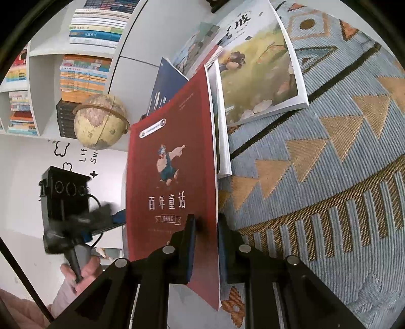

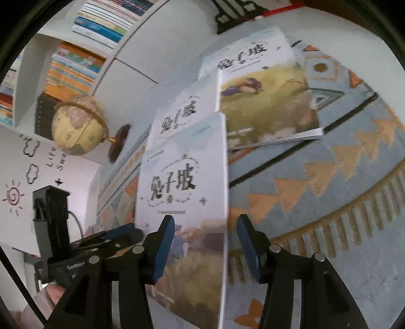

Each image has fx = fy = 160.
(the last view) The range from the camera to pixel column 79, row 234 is 118.6 centimeters.
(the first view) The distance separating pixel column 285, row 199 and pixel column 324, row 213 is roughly 2.6 centimeters.
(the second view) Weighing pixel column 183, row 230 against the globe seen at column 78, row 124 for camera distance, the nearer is pixel column 183, row 230.
